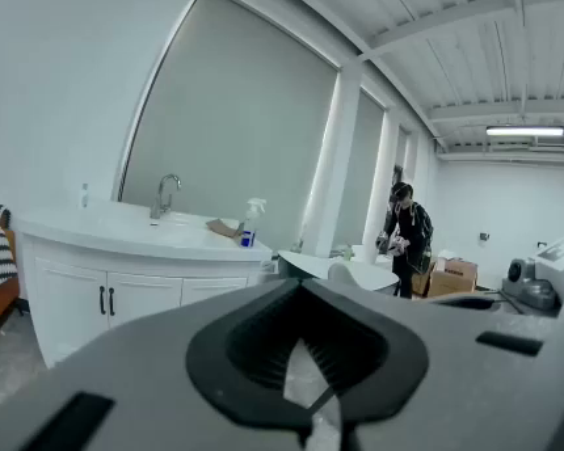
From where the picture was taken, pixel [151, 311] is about 2.5 feet away.
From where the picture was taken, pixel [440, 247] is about 11.3 feet away.
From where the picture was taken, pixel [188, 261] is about 2.7 feet away.
